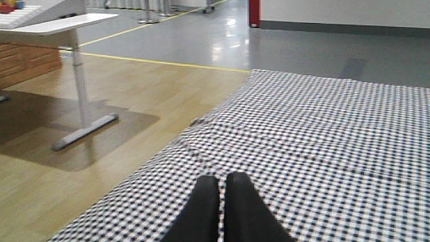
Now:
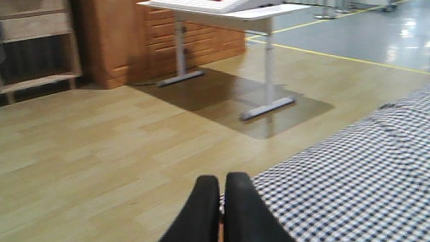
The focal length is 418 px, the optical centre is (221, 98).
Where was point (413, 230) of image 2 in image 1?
out of view
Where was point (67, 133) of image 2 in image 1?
out of view
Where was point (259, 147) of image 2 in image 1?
[75, 181]
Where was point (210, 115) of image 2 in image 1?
[14, 151]
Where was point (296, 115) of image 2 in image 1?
[120, 134]
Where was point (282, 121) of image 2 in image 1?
[103, 144]
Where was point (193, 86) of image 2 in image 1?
out of view
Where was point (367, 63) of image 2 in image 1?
[191, 67]
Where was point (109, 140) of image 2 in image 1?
out of view
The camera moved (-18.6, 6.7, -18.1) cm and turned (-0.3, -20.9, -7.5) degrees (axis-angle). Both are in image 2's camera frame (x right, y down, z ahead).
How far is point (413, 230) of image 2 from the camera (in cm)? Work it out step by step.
Same point in image 1: out of view, so can't triangulate
Estimated depth ≈ 83.2 cm
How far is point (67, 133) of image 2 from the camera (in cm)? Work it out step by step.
Same point in image 1: out of view, so can't triangulate
Estimated depth ≈ 255.4 cm
